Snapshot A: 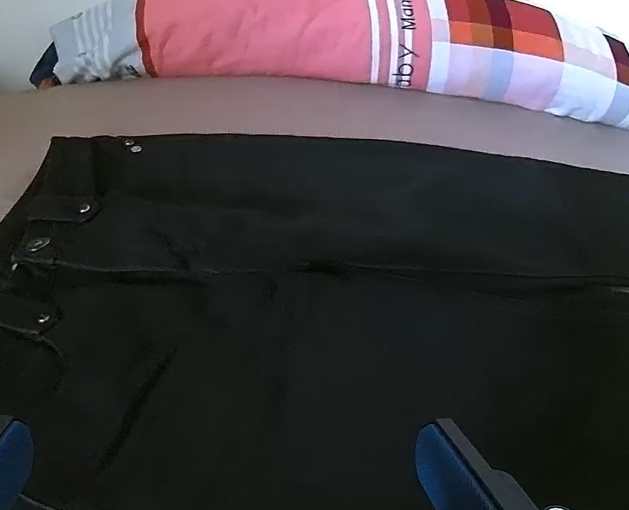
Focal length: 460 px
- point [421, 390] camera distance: 26 centimeters
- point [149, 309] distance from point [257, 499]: 14 centimeters
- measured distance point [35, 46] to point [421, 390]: 72 centimeters
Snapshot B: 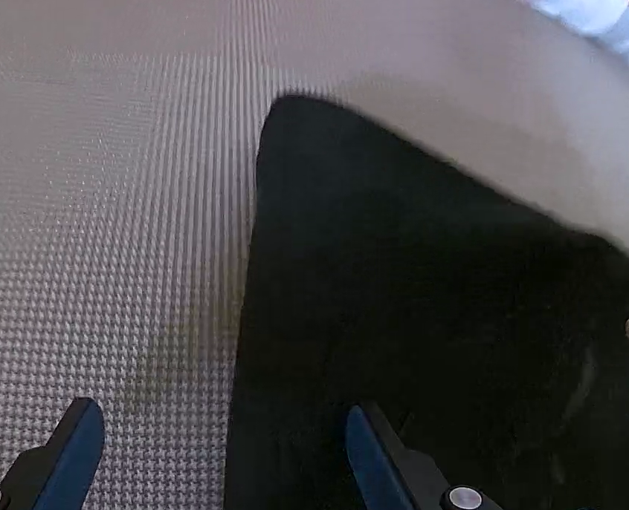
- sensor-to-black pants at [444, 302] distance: 14 centimeters
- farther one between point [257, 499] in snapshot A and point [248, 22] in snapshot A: point [248, 22] in snapshot A
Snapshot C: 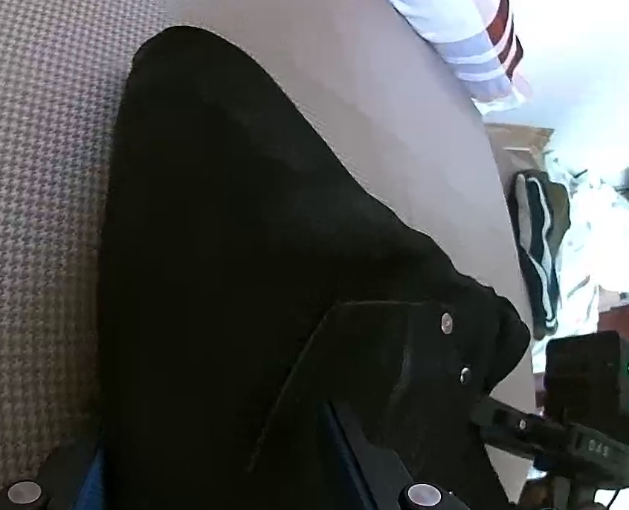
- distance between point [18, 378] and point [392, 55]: 42 centimeters
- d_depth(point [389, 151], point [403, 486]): 25 centimeters
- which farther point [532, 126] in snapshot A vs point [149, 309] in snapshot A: point [532, 126] in snapshot A
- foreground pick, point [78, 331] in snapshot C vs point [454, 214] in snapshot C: point [78, 331] in snapshot C
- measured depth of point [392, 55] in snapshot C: 42 centimeters
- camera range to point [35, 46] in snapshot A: 58 centimeters
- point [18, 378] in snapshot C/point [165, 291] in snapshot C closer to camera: point [18, 378] in snapshot C
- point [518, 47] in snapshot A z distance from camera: 52 centimeters
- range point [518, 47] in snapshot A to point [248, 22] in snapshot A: 35 centimeters
